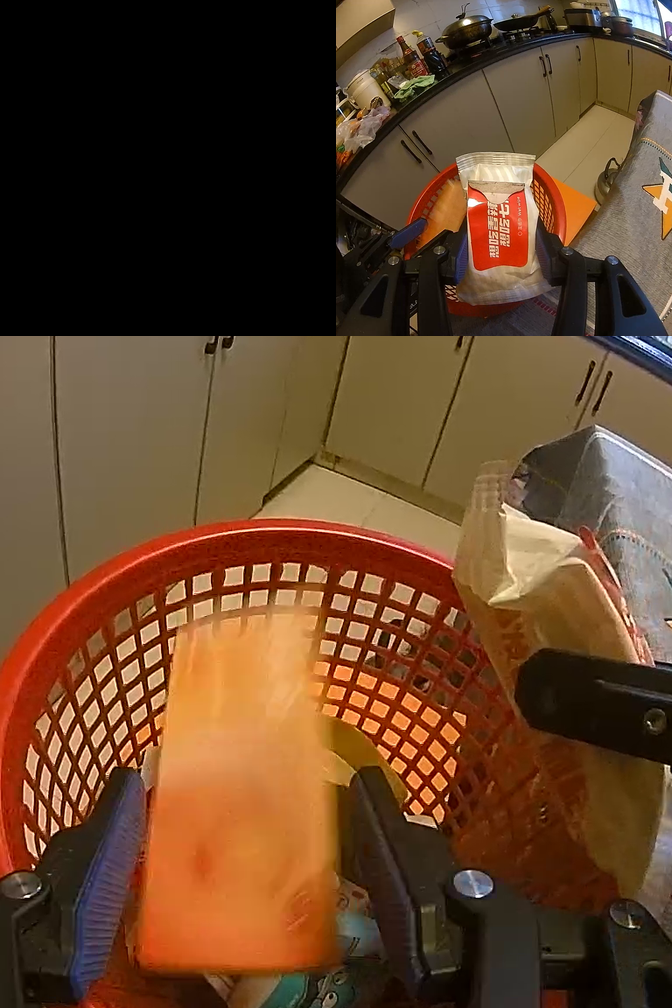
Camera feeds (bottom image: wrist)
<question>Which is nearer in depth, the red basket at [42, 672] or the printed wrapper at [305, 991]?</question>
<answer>the red basket</answer>
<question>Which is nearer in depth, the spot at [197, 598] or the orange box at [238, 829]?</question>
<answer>the orange box at [238, 829]</answer>
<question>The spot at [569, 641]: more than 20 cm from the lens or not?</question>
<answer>no</answer>
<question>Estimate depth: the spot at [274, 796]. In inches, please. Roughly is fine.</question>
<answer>4 in</answer>
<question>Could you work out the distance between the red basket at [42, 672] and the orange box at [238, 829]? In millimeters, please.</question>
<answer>86 mm</answer>
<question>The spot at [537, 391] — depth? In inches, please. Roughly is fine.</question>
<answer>51 in</answer>
